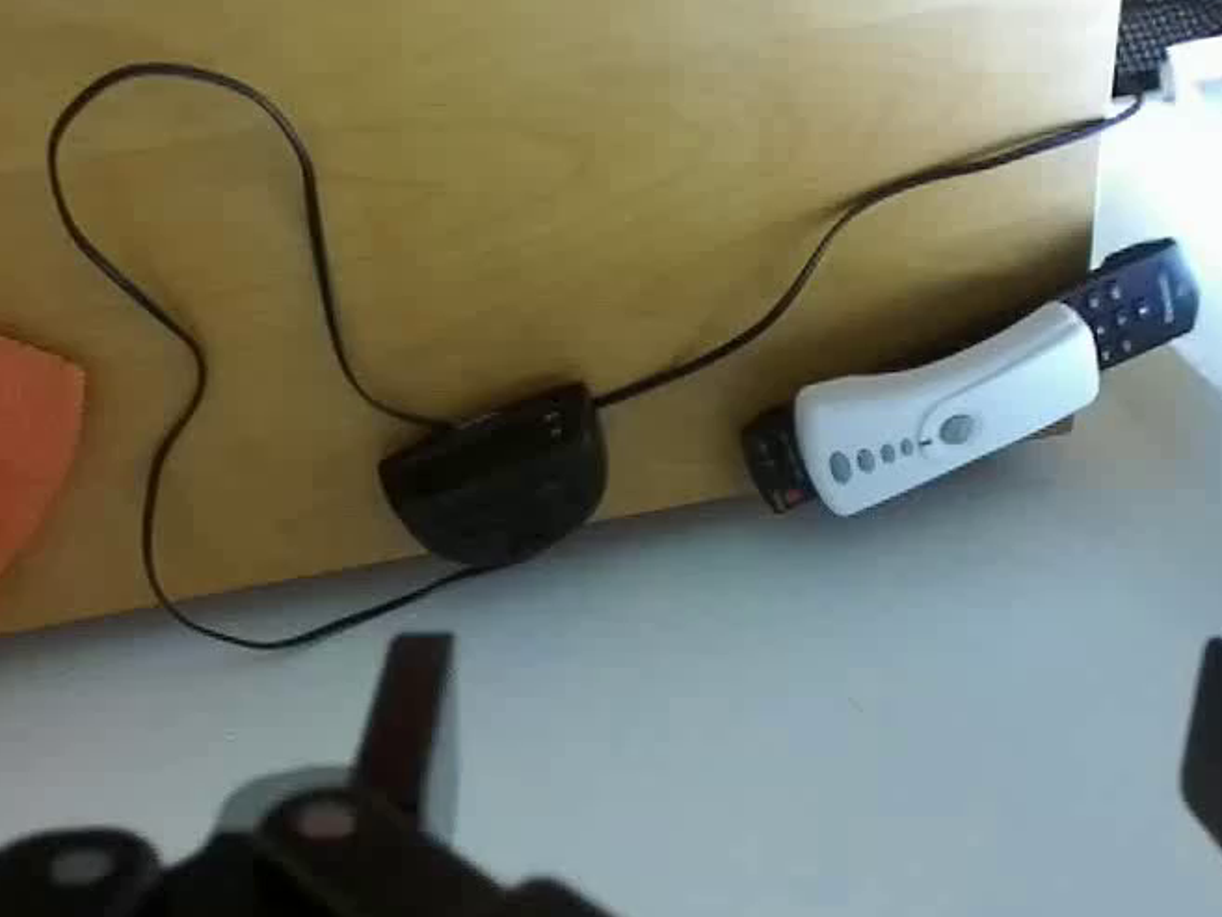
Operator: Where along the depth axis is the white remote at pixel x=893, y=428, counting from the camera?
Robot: 61.0 cm
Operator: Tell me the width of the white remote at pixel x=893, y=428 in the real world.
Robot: 4.9 cm
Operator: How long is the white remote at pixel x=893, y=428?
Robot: 13.6 cm
